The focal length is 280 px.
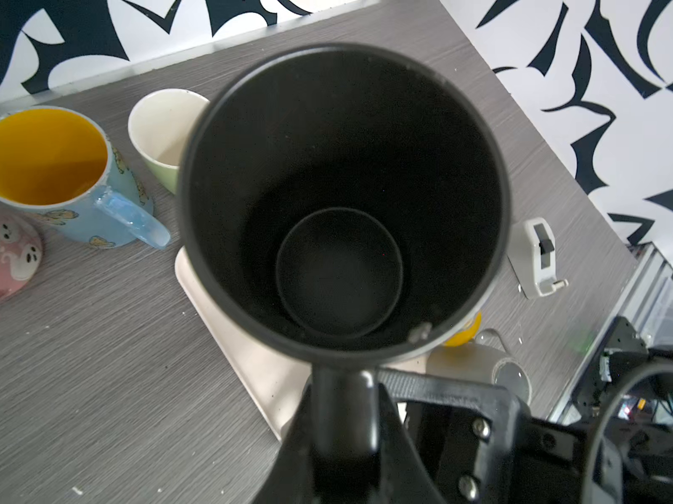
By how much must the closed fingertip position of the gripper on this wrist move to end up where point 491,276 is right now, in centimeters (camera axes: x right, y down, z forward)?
(3.2, -4.2, -3.4)

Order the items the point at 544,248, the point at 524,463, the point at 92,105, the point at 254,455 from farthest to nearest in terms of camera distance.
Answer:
the point at 544,248, the point at 92,105, the point at 254,455, the point at 524,463

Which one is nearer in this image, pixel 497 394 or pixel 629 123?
pixel 497 394

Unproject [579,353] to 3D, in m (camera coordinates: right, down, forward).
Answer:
(0.404, 0.157, 0.464)

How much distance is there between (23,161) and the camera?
241 millimetres

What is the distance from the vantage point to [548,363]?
0.443m

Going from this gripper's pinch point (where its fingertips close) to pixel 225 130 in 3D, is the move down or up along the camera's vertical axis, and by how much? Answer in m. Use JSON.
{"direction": "up", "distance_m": 0.079}

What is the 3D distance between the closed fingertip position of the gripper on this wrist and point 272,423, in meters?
0.270

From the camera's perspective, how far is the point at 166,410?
0.993 feet

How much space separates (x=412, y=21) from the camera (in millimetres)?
557

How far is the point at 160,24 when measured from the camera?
381 millimetres

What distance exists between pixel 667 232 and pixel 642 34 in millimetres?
362

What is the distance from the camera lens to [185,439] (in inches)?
11.87

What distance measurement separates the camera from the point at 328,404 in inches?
2.61

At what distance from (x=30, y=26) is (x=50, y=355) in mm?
331

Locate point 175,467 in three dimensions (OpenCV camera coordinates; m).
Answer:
(-0.161, 0.200, 0.294)

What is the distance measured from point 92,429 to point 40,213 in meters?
0.198

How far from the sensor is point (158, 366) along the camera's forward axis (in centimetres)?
31.0

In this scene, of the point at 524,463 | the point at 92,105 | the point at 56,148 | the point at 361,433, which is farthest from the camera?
the point at 92,105

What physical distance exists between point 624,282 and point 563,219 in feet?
0.543

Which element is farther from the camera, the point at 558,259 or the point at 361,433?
the point at 558,259

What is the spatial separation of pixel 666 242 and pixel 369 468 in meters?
0.842

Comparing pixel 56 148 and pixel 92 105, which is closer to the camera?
pixel 56 148

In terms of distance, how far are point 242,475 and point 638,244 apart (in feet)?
2.790

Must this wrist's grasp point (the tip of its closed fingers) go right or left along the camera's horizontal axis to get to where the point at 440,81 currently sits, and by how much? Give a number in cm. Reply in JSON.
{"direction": "right", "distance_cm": 2.8}

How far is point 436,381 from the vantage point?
0.399 feet

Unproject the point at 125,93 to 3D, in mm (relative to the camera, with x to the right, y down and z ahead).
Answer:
(-275, -193, 367)
